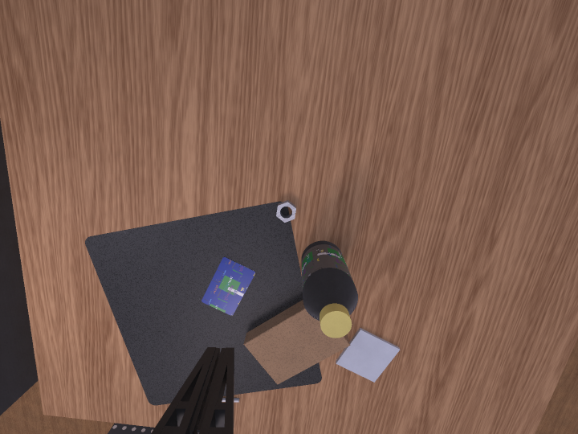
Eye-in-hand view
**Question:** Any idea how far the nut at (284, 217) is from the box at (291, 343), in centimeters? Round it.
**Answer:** 19 centimeters

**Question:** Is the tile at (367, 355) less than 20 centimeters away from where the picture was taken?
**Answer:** No

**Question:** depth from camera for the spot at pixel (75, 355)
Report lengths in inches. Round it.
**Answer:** 19 inches

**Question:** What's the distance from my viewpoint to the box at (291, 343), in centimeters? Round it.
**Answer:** 42 centimeters

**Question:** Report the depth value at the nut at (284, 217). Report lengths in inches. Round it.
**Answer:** 15 inches

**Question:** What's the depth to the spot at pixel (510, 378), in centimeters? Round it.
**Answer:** 46 centimeters

